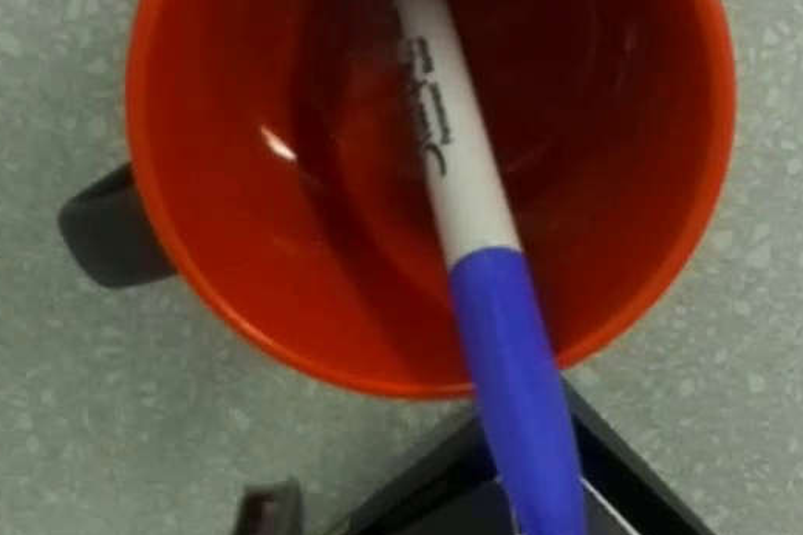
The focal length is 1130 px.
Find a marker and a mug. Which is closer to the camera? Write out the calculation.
Marker: pixel (509, 336), depth ≈ 17.0 cm
Mug: pixel (251, 121), depth ≈ 22.0 cm
Comparison: 17.0 < 22.0
Closer: marker
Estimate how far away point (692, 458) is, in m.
0.28
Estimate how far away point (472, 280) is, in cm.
17.6
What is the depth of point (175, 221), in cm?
17.5
